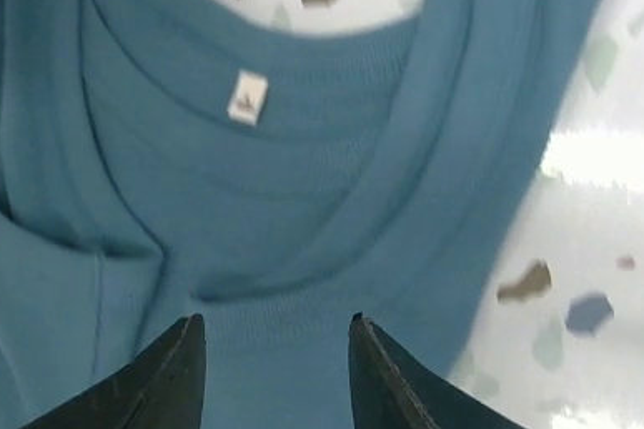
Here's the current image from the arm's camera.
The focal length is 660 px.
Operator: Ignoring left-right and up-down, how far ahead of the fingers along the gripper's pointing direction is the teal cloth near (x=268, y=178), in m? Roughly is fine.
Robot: 0.09m from the fingertips.
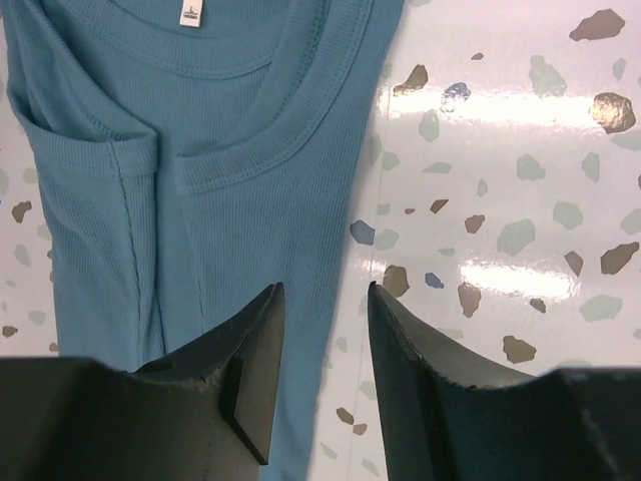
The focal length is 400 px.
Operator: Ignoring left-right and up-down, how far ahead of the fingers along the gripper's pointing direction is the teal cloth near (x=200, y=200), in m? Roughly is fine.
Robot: 0.08m from the fingertips.
